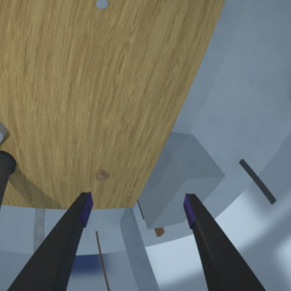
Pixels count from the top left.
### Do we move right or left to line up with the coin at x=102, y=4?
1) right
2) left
2)

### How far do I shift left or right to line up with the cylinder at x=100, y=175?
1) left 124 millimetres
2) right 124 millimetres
1)

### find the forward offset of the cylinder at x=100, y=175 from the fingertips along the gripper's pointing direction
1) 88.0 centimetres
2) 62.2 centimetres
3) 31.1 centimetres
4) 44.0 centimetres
3)

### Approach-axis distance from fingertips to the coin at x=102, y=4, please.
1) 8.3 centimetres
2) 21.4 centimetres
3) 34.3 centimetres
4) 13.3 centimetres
2)

